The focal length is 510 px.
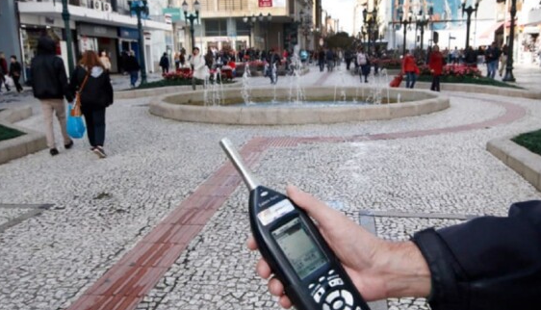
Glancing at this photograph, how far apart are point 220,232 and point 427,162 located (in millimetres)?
3880

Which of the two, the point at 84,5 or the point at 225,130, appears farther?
the point at 84,5

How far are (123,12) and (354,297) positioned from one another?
43835 mm

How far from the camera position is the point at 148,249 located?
433cm

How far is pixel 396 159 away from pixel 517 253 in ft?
21.9

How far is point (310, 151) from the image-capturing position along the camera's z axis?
8358mm

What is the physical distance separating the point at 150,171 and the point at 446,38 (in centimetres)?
7140

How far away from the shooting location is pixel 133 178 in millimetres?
6890

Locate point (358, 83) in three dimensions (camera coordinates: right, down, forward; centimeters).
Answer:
(442, -360, 2567)

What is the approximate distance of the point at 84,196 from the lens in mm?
6064

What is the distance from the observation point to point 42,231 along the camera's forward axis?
4.87 meters

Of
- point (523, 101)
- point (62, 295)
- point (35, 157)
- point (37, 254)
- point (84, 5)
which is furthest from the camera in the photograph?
point (84, 5)

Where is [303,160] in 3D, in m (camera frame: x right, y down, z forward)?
(0.50, 0.08, 7.71)

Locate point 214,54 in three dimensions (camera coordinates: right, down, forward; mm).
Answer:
(-4530, -8118, 41769)

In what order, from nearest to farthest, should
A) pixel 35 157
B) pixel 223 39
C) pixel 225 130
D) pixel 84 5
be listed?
pixel 35 157, pixel 225 130, pixel 84 5, pixel 223 39

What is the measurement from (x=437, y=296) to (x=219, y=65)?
33564 millimetres

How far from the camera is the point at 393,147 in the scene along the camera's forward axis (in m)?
8.54

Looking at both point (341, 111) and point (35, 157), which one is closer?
point (35, 157)

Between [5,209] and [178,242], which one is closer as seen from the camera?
[178,242]

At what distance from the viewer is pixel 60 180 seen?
273 inches

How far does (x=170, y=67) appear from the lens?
50085 mm

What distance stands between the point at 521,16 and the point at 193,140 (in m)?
45.1

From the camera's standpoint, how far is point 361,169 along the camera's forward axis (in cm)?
700
